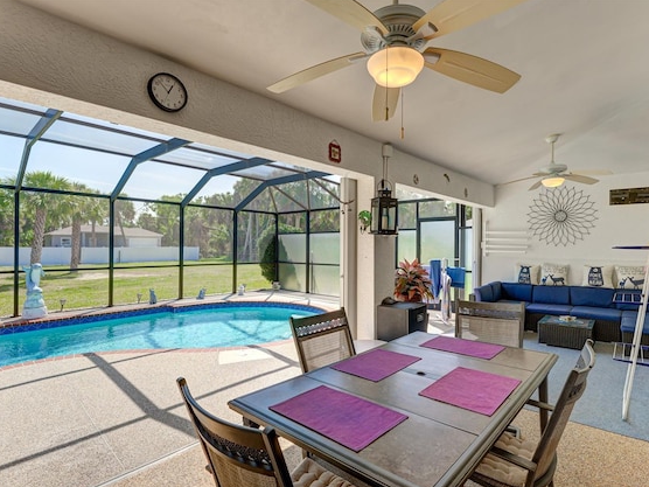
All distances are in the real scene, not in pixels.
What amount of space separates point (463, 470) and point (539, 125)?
4.87 m

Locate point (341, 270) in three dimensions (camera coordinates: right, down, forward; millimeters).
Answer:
(241, 366, 4668)

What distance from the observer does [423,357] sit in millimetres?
2009

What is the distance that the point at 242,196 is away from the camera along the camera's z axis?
8.66 m

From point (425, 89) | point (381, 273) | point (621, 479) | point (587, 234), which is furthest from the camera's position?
point (587, 234)

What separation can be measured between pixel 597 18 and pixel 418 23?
2229mm

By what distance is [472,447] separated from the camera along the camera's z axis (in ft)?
3.60

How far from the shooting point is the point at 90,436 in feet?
8.26

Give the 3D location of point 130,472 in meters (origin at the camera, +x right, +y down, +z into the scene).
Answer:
(-1.17, 1.38, 2.13)

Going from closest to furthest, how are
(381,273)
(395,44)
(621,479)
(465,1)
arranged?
1. (465,1)
2. (395,44)
3. (621,479)
4. (381,273)

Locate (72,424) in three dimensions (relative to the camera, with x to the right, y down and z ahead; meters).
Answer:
(-1.89, 1.36, 2.67)

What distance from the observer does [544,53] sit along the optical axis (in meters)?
2.94

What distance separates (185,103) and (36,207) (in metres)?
5.75

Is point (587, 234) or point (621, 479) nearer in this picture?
point (621, 479)

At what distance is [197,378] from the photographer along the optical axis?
351 cm

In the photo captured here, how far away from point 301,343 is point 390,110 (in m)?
1.55

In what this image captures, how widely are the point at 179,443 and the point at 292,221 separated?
23.2ft

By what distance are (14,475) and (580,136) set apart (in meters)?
7.25

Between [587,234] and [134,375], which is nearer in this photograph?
[134,375]

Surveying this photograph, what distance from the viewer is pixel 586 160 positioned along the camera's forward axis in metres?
5.75

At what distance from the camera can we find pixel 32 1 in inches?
77.8

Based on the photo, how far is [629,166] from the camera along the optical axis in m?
5.53

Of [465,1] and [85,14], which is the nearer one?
[465,1]
